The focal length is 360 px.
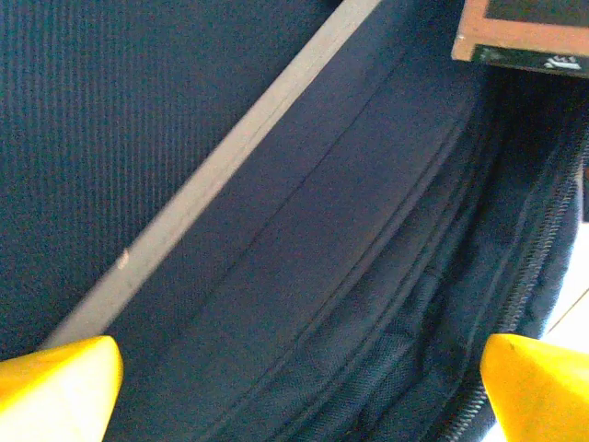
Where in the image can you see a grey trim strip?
(210, 178)

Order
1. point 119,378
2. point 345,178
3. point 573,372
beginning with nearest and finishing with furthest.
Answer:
point 573,372, point 119,378, point 345,178

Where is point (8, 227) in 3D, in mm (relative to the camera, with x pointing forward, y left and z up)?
(98, 78, -2)

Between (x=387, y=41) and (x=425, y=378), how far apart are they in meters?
0.123

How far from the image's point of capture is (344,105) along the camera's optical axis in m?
0.123

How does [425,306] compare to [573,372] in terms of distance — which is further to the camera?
[425,306]

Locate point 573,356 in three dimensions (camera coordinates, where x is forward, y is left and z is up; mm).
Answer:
(76, -59, -29)

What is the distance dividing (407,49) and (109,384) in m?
0.142

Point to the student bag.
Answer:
(139, 121)

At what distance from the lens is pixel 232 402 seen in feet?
0.341

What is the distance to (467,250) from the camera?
139 mm

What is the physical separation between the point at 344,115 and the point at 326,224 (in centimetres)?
3.8

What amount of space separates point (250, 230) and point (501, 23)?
9.6 cm

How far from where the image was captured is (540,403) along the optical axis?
0.073 m

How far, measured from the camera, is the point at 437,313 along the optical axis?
0.138 m

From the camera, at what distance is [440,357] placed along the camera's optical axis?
0.132m

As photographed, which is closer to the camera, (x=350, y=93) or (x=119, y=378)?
(x=119, y=378)

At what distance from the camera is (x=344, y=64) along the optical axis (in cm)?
12.3

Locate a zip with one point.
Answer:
[543, 231]

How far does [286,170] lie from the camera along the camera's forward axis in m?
0.115
